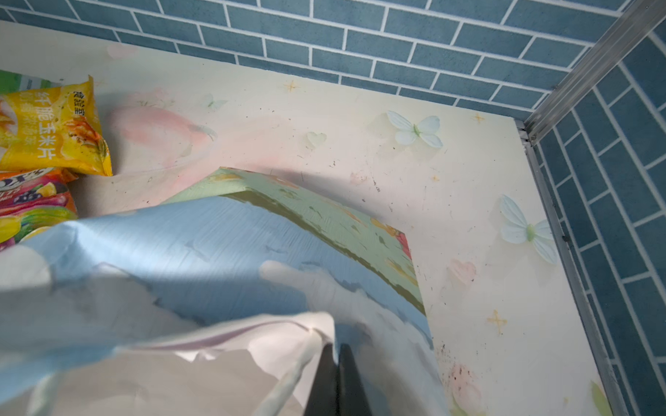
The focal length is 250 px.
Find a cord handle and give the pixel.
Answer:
(294,372)

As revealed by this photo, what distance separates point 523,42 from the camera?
422 mm

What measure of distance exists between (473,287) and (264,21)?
520 millimetres

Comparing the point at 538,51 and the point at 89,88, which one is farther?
the point at 538,51

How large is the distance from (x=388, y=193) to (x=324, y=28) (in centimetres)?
29.4

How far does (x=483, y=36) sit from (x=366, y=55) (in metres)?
0.194

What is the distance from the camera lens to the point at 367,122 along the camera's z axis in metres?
0.453

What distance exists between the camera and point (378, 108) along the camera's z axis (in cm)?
47.4

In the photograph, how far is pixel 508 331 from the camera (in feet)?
0.995

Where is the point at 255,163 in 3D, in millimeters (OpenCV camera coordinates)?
(-119, -63, 385)

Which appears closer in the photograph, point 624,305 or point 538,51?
point 624,305

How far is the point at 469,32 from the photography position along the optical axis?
420mm

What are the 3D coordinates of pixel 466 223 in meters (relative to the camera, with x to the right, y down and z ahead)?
(0.202, 0.022, 0.373)

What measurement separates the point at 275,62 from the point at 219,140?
20.9 cm

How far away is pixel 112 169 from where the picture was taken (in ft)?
1.162

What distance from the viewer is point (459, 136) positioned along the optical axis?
0.463 meters

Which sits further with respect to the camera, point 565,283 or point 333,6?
point 333,6

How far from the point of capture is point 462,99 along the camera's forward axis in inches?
20.32
